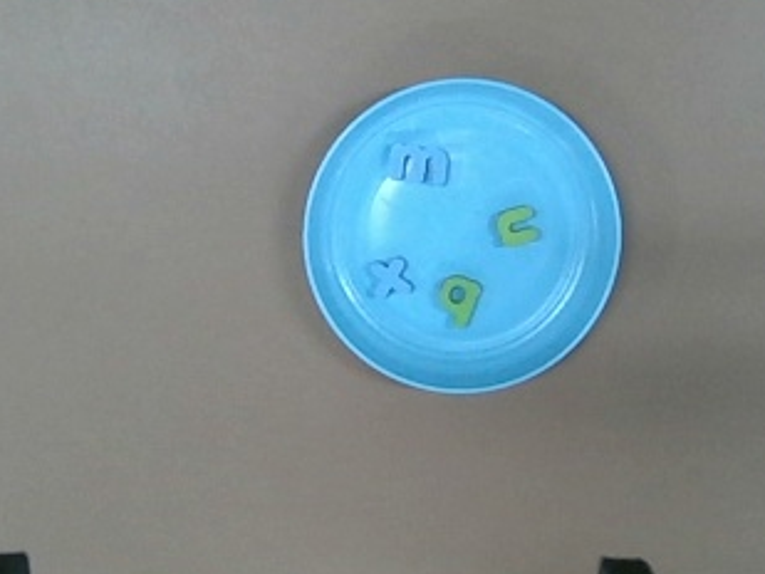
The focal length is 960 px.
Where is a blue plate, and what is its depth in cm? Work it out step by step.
Pixel: (464, 238)
Endpoints: (303, 236), (622, 236)
Size in pixels = 622 − 303 = 319 px
True size ≈ 20.1 cm
Depth = focal length × true size ÷ size in pixels = 960 × 20.1 ÷ 319 = 60.5 cm
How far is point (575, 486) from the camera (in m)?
0.65
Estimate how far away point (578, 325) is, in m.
0.61
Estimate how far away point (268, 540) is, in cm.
65.8
